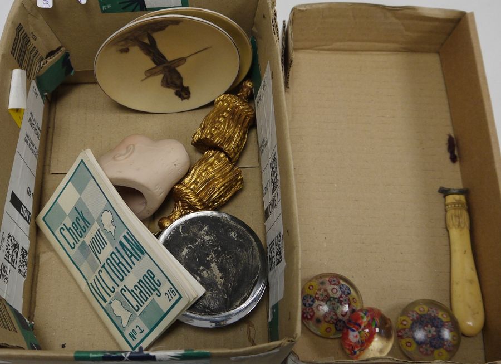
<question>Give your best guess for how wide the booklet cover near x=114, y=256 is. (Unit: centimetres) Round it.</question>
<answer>8 centimetres.</answer>
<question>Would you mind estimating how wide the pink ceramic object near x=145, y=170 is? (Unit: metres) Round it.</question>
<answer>0.07 metres.</answer>
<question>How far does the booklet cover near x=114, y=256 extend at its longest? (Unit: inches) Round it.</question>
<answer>6 inches.</answer>
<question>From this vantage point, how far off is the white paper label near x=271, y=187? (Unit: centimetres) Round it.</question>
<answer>70 centimetres.</answer>
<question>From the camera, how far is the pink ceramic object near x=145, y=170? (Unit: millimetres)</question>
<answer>688 millimetres.</answer>
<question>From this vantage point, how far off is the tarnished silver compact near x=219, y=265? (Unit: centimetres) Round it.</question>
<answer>68 centimetres.</answer>
